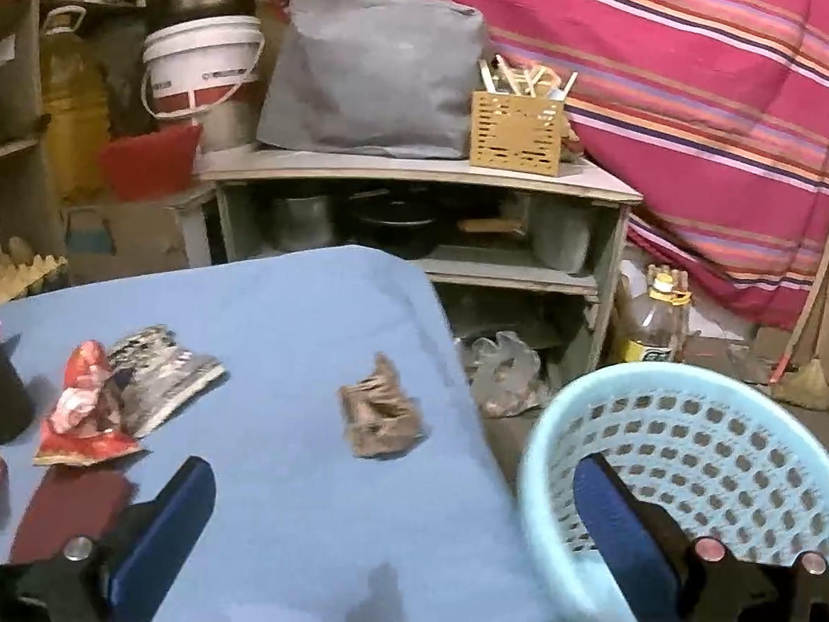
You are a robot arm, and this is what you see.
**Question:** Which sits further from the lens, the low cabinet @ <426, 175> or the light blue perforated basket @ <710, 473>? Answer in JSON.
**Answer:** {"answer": "low cabinet"}

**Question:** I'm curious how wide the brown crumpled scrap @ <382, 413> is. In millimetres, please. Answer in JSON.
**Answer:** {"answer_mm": 41}

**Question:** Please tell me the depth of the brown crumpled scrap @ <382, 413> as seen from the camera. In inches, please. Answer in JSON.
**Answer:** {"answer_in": 9.2}

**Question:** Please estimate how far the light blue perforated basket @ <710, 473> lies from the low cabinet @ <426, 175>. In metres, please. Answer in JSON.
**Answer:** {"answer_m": 0.568}

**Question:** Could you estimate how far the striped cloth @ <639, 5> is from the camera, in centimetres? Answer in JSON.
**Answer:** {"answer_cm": 70.3}

